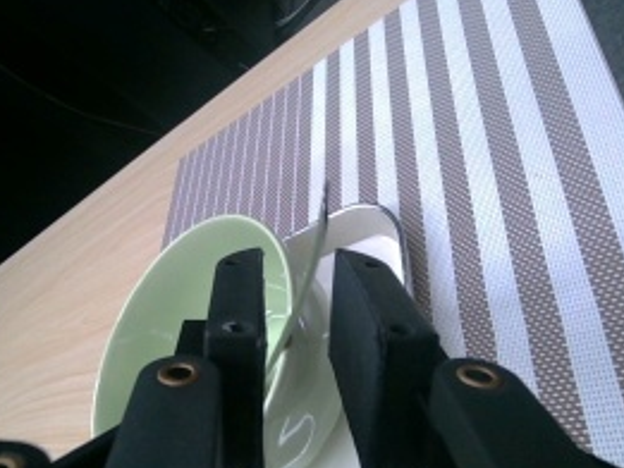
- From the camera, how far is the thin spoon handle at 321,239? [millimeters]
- 253 millimeters
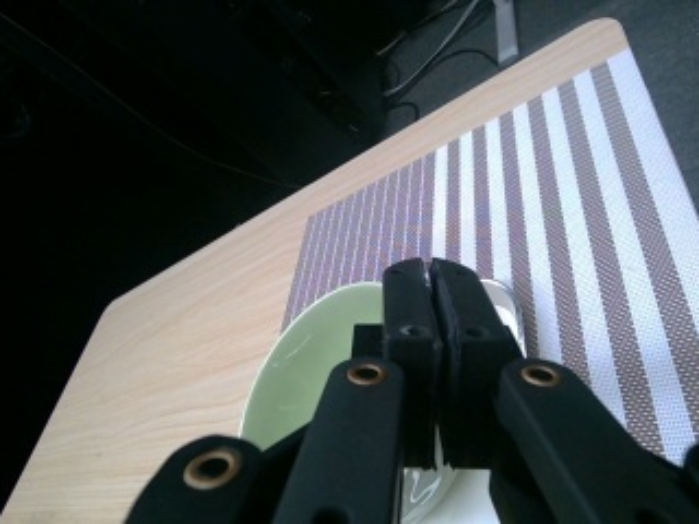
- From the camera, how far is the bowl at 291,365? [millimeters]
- 267 millimeters
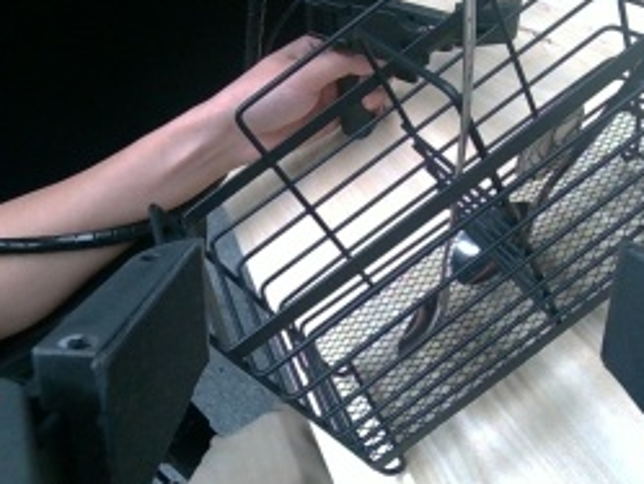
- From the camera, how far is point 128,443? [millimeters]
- 71 millimeters
